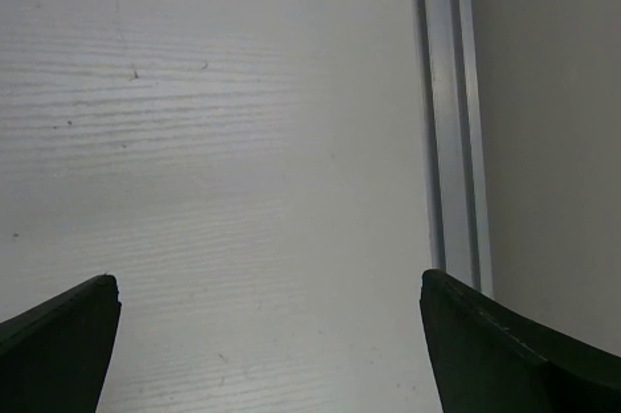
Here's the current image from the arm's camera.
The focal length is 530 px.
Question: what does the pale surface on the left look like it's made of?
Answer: It looks like wood or a wood-grain laminate, going by the streaky lines.

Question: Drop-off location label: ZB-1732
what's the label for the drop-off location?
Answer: ZB-1732

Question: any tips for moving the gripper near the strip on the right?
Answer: Go slowly and keep the fingertips clear of its raised edges so they don't catch or scrape.

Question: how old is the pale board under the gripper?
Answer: Can't tell its age from the photo.

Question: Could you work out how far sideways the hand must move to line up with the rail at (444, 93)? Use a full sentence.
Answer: The lateral move that lines the hand up with the rail at (444, 93) is 11.4 cm to the right.

